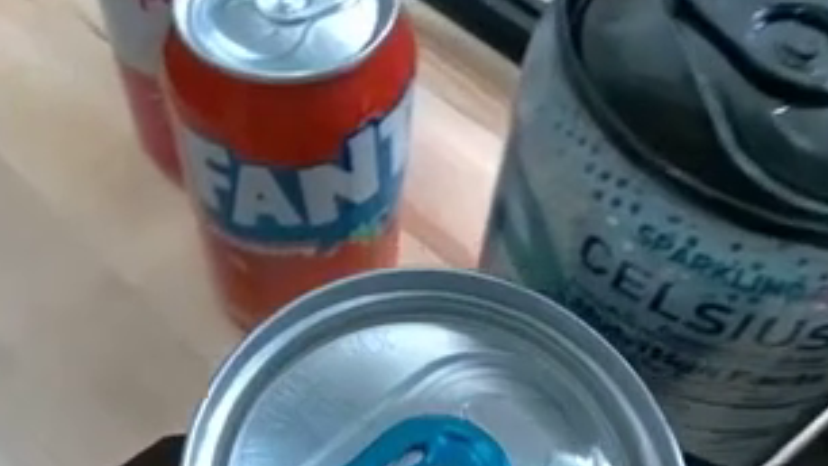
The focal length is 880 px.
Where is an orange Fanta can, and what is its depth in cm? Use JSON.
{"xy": [290, 101], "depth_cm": 20.4}
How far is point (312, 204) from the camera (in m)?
0.229
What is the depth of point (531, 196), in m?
0.101
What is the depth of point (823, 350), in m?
0.093
